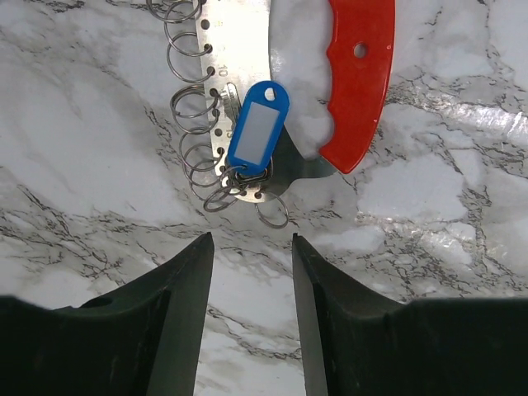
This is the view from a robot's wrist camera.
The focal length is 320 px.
1. To avoid crossing, the arm entering from the image's left edge should take which object, the red curved grip or the blue-headed key seen at 257,131?
the blue-headed key
2. Sweeping your eyes across this photo in one direction, from which side, right or left, should you start so that the blue-headed key seen at 257,131 is seen before the red curved grip?
left
3. Calling sorted(objects, key=lambda o: o.y) on pixel coordinates with y pointing down, which is first, the red curved grip or the blue-headed key seen at 257,131?
the red curved grip
4. Sliding a ruler held flat across the picture from its bottom edge upward, which of the red curved grip or the blue-headed key seen at 257,131 does the ruler reach first?
the blue-headed key
